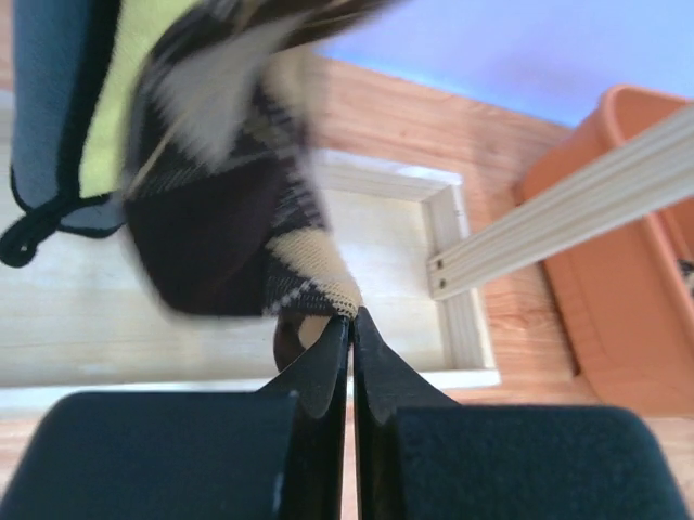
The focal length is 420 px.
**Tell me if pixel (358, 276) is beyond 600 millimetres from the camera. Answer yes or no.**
no

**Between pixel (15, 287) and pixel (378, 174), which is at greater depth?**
pixel (378, 174)

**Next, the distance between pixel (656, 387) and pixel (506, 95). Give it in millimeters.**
452

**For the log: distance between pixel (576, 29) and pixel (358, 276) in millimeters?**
454

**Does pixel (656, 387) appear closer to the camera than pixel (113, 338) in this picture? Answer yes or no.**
no

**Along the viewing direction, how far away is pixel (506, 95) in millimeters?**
649

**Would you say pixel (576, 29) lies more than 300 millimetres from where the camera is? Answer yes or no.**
yes

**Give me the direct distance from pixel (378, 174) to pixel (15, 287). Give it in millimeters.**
333

